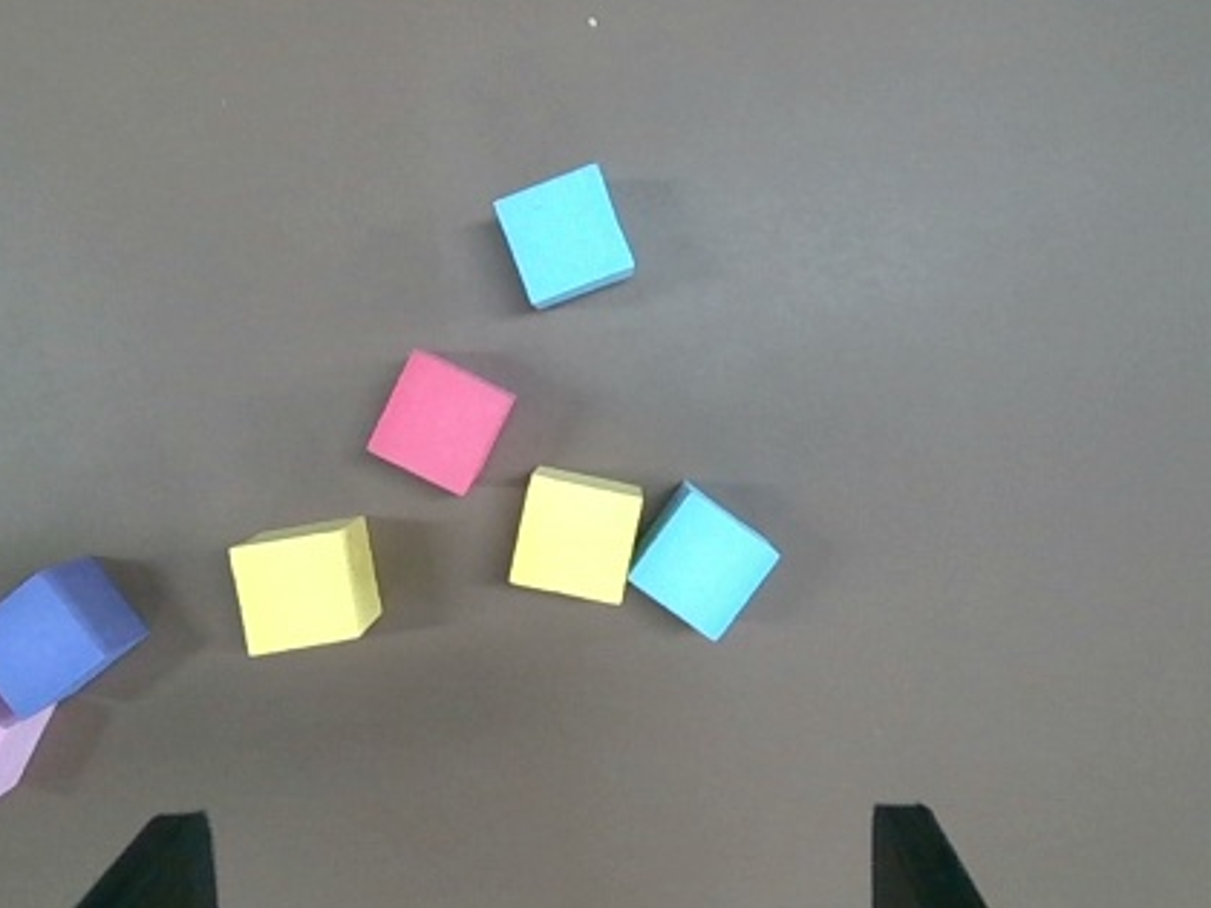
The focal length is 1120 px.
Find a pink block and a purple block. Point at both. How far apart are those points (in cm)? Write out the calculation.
Pink block: at (442, 419), depth ≈ 60.1 cm
Purple block: at (64, 626), depth ≈ 60.2 cm
Offset across the image ≈ 23.5 cm
Depth offset = 60.2 - 60.1 = 0.1 cm
Distance = √(offset across the image² + depth offset²) = √(23.5² + 0.1²) = 23.5 cm
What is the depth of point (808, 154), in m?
0.65
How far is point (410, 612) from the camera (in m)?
0.66
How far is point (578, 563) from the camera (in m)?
0.60
